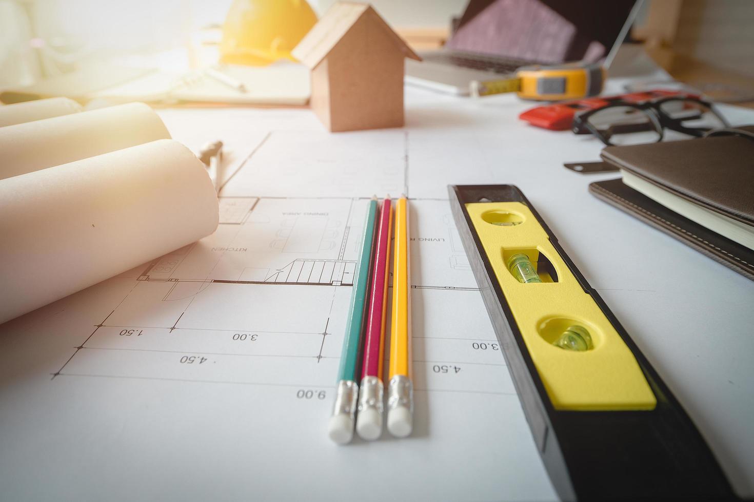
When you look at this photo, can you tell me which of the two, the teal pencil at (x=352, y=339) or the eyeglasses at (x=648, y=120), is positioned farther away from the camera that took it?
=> the eyeglasses
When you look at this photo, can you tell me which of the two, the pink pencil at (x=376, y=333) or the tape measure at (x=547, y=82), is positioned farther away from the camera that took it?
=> the tape measure
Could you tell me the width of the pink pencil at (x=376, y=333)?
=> about 0.8 cm
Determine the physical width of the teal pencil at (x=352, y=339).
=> about 0.7 cm
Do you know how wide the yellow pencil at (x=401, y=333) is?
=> about 0.8 cm
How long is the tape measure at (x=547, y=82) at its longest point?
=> about 14.4 cm
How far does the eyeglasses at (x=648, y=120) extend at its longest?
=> about 13.3 cm
